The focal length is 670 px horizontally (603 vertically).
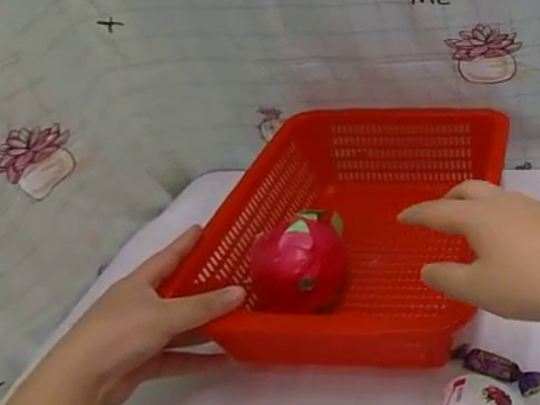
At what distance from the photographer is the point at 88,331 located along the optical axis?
0.55 metres

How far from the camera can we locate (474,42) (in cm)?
69.1

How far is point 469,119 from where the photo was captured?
738mm

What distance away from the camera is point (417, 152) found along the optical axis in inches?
31.13

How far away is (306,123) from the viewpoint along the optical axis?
83.2cm

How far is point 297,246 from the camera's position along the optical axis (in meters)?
0.64

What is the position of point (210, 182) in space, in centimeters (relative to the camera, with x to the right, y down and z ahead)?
(-7.1, -3.0, 93.8)

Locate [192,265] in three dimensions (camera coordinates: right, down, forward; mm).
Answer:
(-60, 58, 651)

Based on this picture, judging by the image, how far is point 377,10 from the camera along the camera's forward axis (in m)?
0.69

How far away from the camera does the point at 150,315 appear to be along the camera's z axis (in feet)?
1.83

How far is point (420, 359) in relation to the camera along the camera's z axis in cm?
58.3
